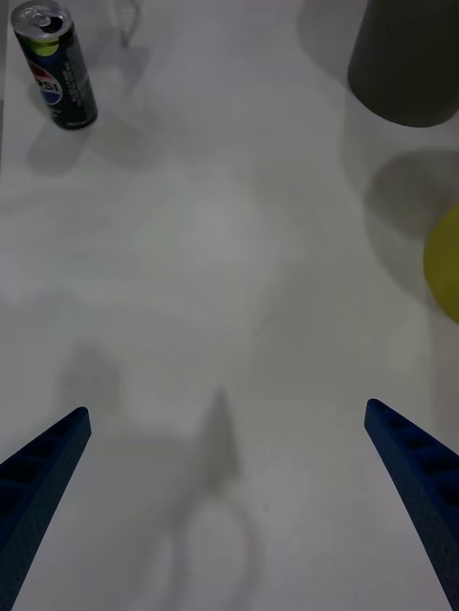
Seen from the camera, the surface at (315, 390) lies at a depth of 335 mm.
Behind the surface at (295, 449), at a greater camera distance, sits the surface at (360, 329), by 48 mm.
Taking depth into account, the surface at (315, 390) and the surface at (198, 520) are 143 mm apart.
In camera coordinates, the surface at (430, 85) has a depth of 430 mm.
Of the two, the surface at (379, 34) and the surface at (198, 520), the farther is the surface at (379, 34).
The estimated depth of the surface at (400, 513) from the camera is 308 mm.
